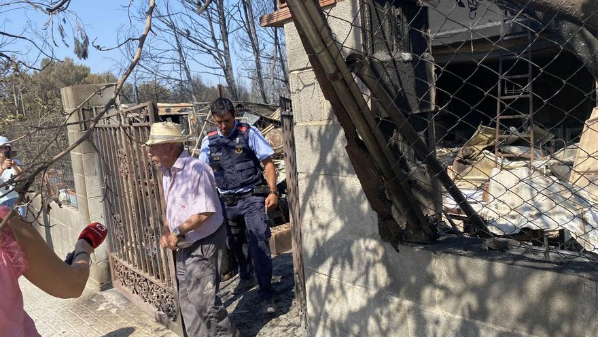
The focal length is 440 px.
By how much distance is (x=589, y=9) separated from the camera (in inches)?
52.7

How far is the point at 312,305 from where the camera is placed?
8.89 feet

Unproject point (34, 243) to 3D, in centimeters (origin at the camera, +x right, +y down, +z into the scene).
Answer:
(-125, 35, 208)

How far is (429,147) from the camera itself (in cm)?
223

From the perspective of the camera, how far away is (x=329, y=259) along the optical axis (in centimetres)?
255

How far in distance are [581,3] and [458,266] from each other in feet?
3.68

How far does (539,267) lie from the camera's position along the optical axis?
1727 millimetres

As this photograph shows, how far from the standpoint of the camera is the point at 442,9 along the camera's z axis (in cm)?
1133

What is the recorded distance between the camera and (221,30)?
61.5 ft

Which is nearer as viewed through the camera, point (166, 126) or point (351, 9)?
point (351, 9)

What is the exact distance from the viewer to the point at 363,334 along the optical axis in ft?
7.91

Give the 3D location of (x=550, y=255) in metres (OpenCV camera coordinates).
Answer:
(1.05, 0.36, 1.84)

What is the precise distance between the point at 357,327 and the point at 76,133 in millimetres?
4498

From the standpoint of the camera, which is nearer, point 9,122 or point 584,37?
point 584,37

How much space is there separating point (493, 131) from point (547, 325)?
9.30 m

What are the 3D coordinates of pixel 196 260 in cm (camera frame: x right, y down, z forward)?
(-85, 76, 366)

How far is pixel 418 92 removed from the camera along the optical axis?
222 centimetres

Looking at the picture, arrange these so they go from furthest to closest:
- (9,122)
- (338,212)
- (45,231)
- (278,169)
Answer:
1. (278,169)
2. (45,231)
3. (9,122)
4. (338,212)

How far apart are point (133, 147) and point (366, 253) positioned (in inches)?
114

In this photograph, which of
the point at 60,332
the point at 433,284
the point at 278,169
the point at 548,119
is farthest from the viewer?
the point at 548,119

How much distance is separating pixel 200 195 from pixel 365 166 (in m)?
1.89

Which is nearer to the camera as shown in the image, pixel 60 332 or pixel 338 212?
pixel 338 212

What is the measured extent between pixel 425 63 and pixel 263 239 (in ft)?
8.77
